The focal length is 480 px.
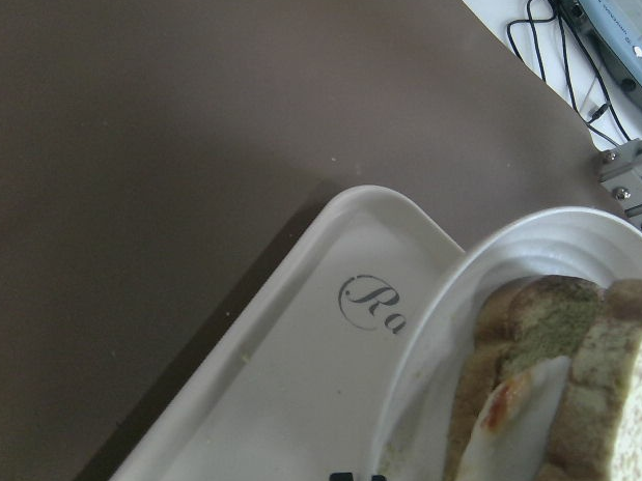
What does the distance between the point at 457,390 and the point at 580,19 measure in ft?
1.880

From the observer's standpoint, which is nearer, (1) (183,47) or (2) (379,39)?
(1) (183,47)

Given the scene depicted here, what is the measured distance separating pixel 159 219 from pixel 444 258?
0.438 feet

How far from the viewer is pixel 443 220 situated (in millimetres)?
251

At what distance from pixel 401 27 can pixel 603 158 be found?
16.6cm

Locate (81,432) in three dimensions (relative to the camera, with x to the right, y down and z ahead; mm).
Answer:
(-76, 61, 153)

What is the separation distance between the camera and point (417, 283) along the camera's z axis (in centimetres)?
22.9

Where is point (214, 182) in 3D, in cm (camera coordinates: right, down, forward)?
(-4.4, -2.4, 19.9)

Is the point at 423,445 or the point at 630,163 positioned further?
the point at 630,163

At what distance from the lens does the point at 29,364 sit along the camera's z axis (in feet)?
0.500

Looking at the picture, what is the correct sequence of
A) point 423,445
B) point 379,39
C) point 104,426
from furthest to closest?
point 379,39 > point 423,445 > point 104,426

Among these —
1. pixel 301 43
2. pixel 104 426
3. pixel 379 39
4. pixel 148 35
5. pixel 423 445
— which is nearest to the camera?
pixel 104 426

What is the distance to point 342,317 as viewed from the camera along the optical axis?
206 millimetres

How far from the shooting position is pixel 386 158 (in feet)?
0.804

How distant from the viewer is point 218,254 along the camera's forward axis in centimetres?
19.1

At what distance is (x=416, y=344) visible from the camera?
0.593ft

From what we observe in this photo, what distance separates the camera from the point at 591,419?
0.137 m

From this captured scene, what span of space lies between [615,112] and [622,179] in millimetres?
326

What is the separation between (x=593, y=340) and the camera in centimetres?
14.9

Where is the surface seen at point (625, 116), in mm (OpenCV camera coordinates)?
(367, -149, 577)

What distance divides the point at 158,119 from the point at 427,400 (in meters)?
0.152

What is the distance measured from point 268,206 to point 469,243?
0.370 ft
